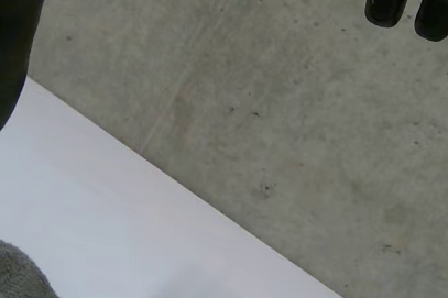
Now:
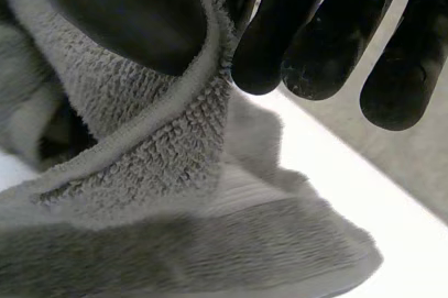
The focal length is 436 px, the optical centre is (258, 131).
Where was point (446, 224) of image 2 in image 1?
[219, 212]
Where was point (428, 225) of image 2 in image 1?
[197, 220]
